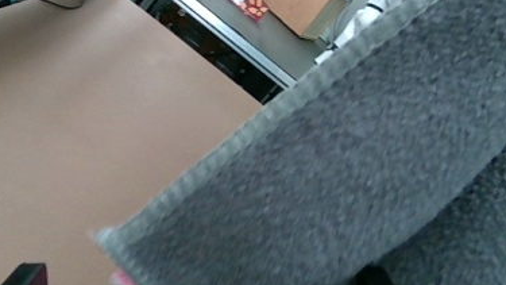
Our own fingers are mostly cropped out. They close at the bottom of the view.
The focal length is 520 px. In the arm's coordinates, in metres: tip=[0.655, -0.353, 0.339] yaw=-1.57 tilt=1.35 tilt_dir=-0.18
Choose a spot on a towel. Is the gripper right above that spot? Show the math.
Towel: at (468, 150)
Spot straight below the gripper: (204, 276)
Offset right in the picture ≈ 0.027 m
Offset up in the picture ≈ -0.009 m (as if seen from straight overhead; perspective puts the point's pixel above the landing spot)
Picture right, in the arm's axes = (cos(yaw), sin(yaw)) = (cos(-1.57), sin(-1.57)) = (0.001, -1.000)
Picture up, in the arm's axes = (-sin(yaw), cos(yaw)) = (1.000, 0.001)
Move = offset right * picture right + offset up * picture up = 0.027 * (0.001, -1.000) + (-0.009) * (1.000, 0.001) = (-0.009, -0.027) m
Goal = tip + move = (0.655, -0.353) + (-0.009, -0.027) = (0.646, -0.380) m
Length of the move = sqrt((-0.009)^2 + (-0.027)^2) = 0.028 m
Lined up (within 0.02 m)? 0.028 >= 0.02, so no
